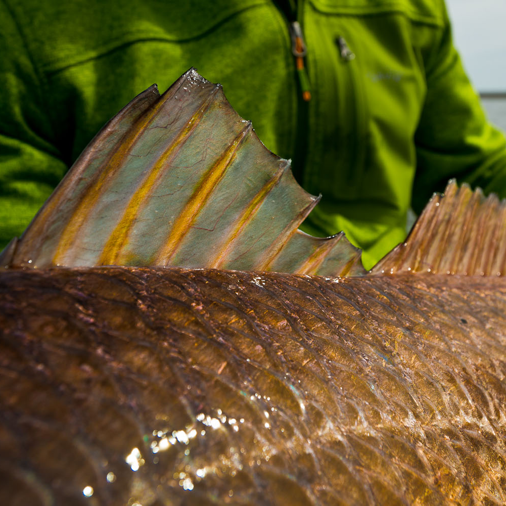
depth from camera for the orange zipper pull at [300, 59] Around 738 millimetres.
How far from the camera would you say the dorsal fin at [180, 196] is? Close to 466 millimetres.
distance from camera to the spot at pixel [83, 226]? I'd estimate 445 millimetres.
